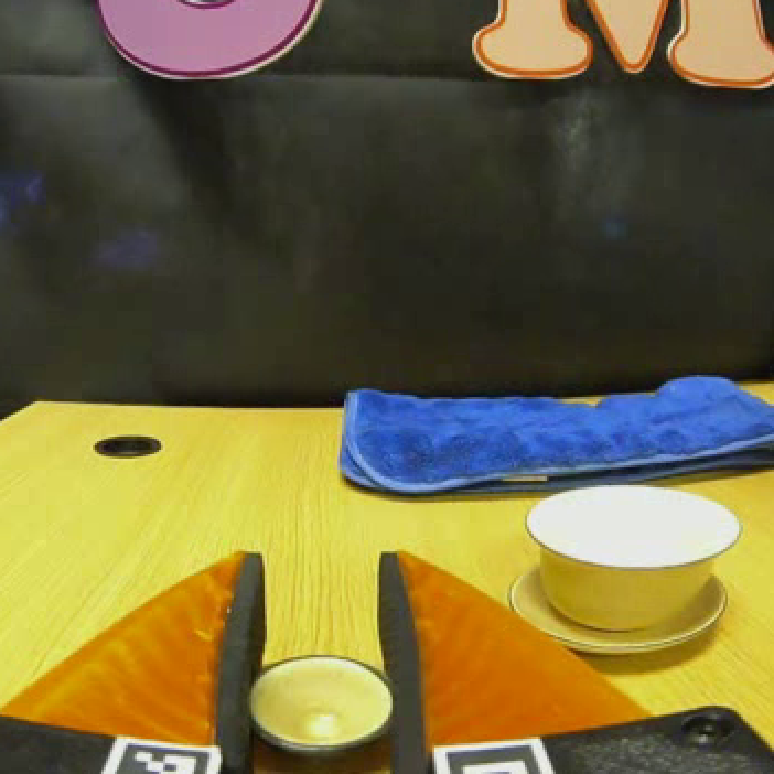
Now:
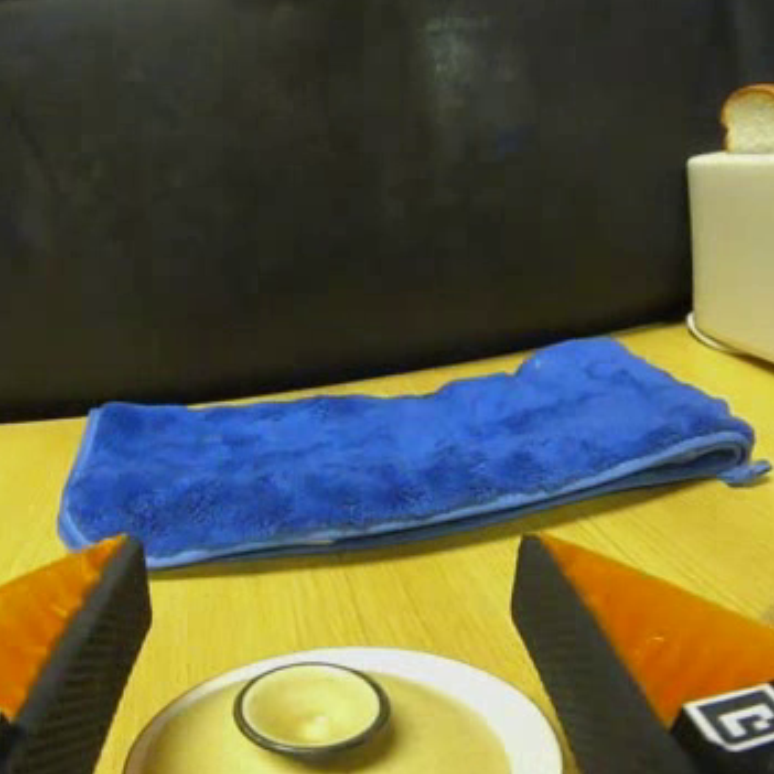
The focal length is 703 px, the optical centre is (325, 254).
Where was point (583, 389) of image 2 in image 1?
[704, 404]
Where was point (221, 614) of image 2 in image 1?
[475, 523]
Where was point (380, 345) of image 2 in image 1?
[544, 375]
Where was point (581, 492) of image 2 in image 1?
[707, 460]
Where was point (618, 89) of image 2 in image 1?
[745, 192]
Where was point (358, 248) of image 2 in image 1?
[544, 295]
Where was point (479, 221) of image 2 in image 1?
[634, 284]
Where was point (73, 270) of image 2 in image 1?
[326, 289]
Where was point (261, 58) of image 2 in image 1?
[496, 146]
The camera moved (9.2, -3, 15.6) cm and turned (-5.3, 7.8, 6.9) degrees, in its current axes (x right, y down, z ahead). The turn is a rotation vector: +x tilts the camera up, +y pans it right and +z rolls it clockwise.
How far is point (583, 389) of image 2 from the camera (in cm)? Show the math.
Match in image 1: (704, 404)
Lens distortion: too large to triangulate
Depth ≈ 35.4 cm
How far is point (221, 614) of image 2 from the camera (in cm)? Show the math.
Match in image 1: (475, 523)
Lens distortion: too large to triangulate
Depth ≈ 24.0 cm
